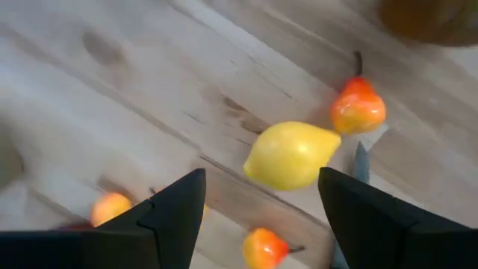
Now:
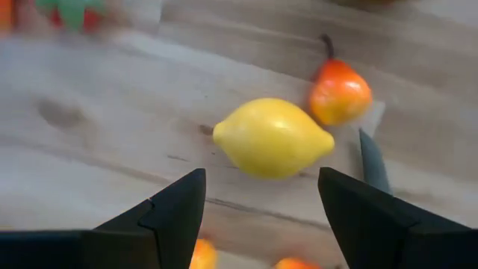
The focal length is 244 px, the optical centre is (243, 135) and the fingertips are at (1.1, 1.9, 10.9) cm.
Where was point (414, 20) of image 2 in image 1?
[440, 65]
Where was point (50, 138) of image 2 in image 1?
[85, 67]
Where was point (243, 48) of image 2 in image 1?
[284, 42]
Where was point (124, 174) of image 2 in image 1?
[143, 118]
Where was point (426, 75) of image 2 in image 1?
[432, 115]
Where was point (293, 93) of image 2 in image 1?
[316, 95]
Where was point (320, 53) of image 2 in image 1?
[349, 67]
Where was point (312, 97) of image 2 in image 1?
[332, 105]
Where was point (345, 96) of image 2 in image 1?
[362, 113]
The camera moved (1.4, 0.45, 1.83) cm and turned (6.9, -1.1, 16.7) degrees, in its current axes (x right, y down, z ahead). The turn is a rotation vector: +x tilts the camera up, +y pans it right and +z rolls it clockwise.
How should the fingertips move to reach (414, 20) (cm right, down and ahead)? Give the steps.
Match in image 1: (440, 65)
Lens distortion: small
Corrected for the turn = (440, 65) rotated by (-6.9, 1.1, -16.7) degrees = (416, 42)
Shift in y = 42 - 20 = 22 px
Pixels from centre = 42 - 135 = -93 px
Depth = (focal length * move down - pixels from centre * move ahead) / shift = (244 * 0.45 - (-93) * 1.83) / 22 = (109.8 - (-170.19)) / 22 = 279.99 / 22 = 12.7 cm
Right of the camera = (x - centre x) * depth / focal length = (414 - 243) * 12.7 / 244 = 8.9 cm
Down from the camera = (y - centre y) * depth / focal length = (20 - 135) * 12.7 / 244 = -6.0 cm
From the fingertips = (right, down, depth) - fingertips = (8.9, -6.0, 12.7) - (1.1, 1.9, 10.9) = (7.8, -7.9, 1.8) cm
Between the fingers? no
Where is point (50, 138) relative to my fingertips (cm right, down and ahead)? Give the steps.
Match in image 1: (85, 67)
Lens distortion: small
Corrected for the turn = (85, 67) rotated by (-6.9, 1.1, -16.7) degrees = (85, 144)
Shift in x = 85 - 50 = 35 px
Pixels from centre = 85 - 243 = -158 px
Depth = (focal length * move right - pixels from centre * move ahead) / shift = (244 * 1.4 - (-158) * 1.83) / 35 = (341.6 - (-289.14)) / 35 = 630.74 / 35 = 18.0 cm
Right of the camera ≈ -14.5 cm
Down from the camera ≈ 0.2 cm
From the fingertips = (right, down, depth) - fingertips = (-14.5, 0.2, 18.0) - (1.1, 1.9, 10.9) = (-15.6, -1.7, 7.1) cm
Between the fingers? no
